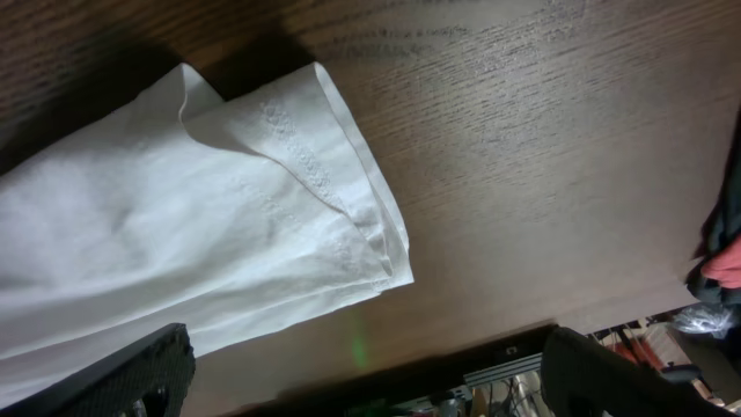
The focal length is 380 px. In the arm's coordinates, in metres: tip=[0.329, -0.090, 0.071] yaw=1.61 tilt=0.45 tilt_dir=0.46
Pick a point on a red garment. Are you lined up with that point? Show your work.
Red garment: pixel (721, 270)
Going straight down, the gripper lands at: (333, 168)
Offset right in the picture: about 0.283 m
Offset up in the picture: about -0.145 m
Picture right, in the arm's axes = (cos(yaw), sin(yaw)) = (cos(1.61), sin(1.61)) = (-0.039, 0.999)
Picture up, in the arm's axes = (-sin(yaw), cos(yaw)) = (-0.999, -0.039)
Move = offset right * picture right + offset up * picture up = 0.283 * (-0.039, 0.999) + (-0.145) * (-0.999, -0.039) = (0.134, 0.288) m
Goal = tip + move = (0.329, -0.090) + (0.134, 0.288) = (0.463, 0.198) m
Length of the move = sqrt(0.134^2 + 0.288^2) = 0.318 m
Lined up (within 0.02 m)? 0.318 >= 0.02, so no
